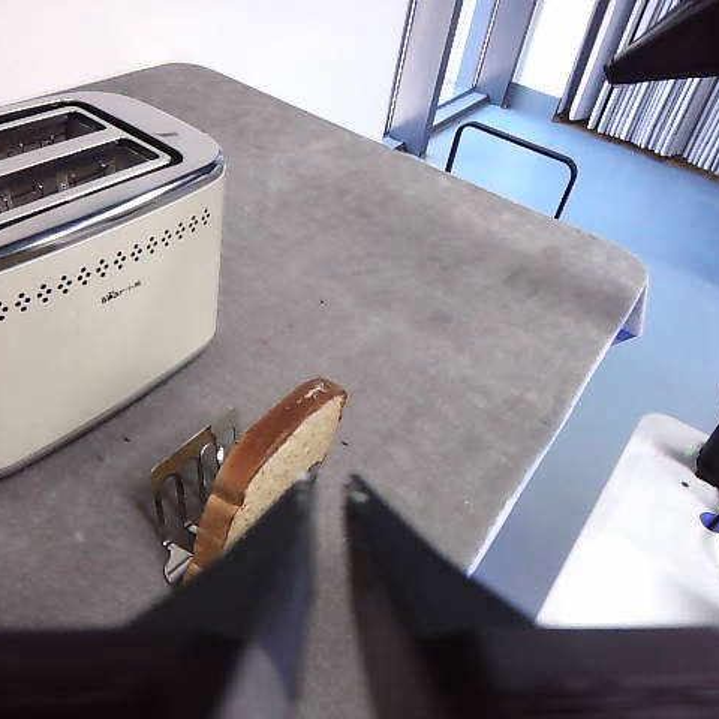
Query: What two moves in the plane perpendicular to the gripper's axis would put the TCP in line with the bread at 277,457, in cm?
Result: The in-plane displacement from the gripper axis to the bread at 277,457 amounts to 2.6 cm to the left and 9.0 cm down.
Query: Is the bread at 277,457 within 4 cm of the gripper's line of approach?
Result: Nope
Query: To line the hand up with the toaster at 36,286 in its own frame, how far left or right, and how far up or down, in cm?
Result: It's 16.3 cm to the left and 2.3 cm down in the gripper's frame.
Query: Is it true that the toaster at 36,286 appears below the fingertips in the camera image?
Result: Nope.
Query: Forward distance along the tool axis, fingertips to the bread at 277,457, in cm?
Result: 18.1 cm forward.
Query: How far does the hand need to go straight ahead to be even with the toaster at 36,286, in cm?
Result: 25.5 cm.
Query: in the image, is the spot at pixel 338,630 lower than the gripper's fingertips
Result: Yep.
